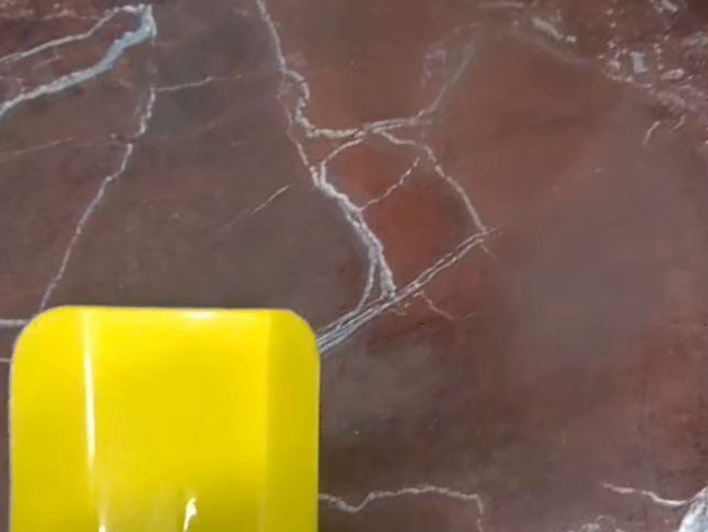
Which is closer to the camera if you compare the point at 368,524 and the point at 14,25? The nearer to the camera, of the point at 368,524 and the point at 14,25, is the point at 368,524.
Give me the range from the camera to the point at 349,340. Roughly is fine. The point at 349,340 lies at roughly 20cm from the camera.
depth of the point at 622,368
Roughly is fine. The estimated depth of the point at 622,368 from the camera is 20cm.
Tell me the distance from the viewpoint to the point at 71,90. Roughly is fine. The range from the camera to the point at 71,90 is 22cm.
Tell me how far into the scene the point at 492,181 sits, measured from the camera. Roughly is fine. Along the camera's viewing axis, the point at 492,181 is 22cm out.
How far away does the point at 542,165 sit from the point where this was shot? Roughly is fine. The depth of the point at 542,165 is 22cm.
